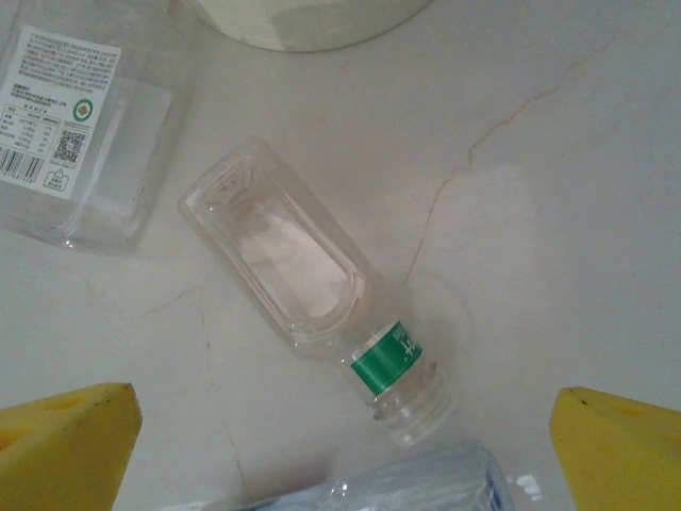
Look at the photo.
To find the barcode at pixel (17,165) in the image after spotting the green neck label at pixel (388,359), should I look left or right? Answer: left
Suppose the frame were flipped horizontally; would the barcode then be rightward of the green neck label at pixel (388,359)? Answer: yes
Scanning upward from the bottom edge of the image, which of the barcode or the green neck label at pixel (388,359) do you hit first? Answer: the green neck label
